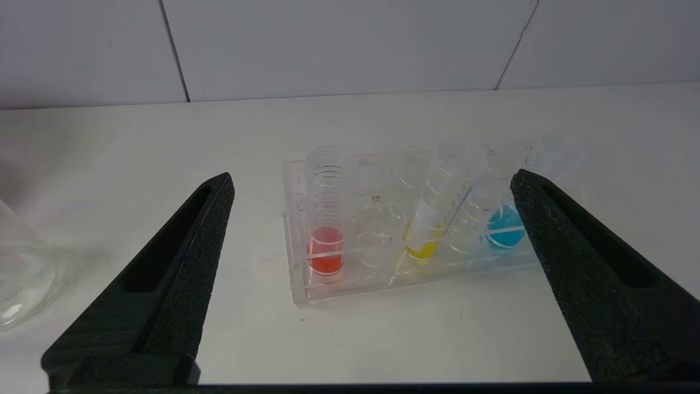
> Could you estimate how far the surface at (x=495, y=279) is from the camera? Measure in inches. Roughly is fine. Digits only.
12
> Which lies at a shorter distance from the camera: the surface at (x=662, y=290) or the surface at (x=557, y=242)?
surface at (x=662, y=290)
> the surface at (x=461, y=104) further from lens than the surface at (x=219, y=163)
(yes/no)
yes
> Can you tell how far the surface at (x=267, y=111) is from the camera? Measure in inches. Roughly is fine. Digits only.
16
